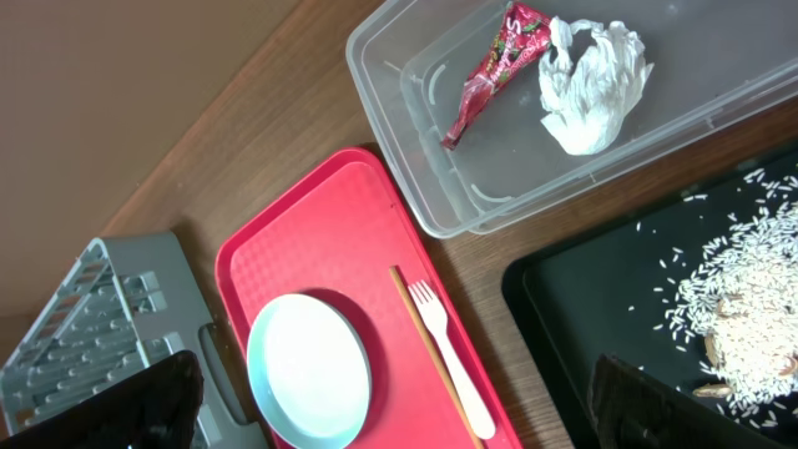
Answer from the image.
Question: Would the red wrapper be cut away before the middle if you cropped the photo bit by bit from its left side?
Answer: no

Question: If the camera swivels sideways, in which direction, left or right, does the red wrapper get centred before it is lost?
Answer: right

